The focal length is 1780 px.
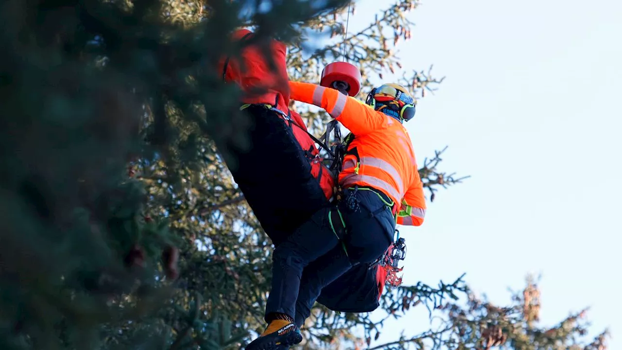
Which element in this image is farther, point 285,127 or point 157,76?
point 285,127

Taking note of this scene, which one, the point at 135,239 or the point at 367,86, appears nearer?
the point at 135,239

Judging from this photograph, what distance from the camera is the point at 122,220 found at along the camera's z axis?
9.44 m

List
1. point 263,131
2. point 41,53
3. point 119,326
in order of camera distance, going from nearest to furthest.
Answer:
point 41,53, point 263,131, point 119,326

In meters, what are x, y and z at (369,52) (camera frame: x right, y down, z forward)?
(0.75, -1.57, 22.89)

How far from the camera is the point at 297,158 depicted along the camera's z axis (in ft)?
39.4

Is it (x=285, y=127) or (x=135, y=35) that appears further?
(x=285, y=127)

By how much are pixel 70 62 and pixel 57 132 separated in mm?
502

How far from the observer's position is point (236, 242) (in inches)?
814

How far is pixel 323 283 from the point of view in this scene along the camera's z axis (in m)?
12.7

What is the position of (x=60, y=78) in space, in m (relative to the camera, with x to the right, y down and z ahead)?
(-0.91, -0.35, 6.51)

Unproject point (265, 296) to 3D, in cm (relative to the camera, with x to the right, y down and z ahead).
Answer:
(-53, 139, 2043)

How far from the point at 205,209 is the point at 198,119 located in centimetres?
1273

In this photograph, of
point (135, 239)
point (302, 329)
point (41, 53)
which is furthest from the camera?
point (302, 329)

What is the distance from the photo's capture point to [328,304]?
46.2 ft

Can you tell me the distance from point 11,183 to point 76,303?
619mm

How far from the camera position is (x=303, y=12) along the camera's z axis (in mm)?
7399

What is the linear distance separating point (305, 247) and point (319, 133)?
10.3 m

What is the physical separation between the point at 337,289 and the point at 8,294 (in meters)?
7.27

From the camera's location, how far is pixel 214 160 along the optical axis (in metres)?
19.1

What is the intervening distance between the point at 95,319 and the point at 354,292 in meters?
6.87

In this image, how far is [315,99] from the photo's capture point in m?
12.0

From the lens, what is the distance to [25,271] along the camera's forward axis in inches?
254
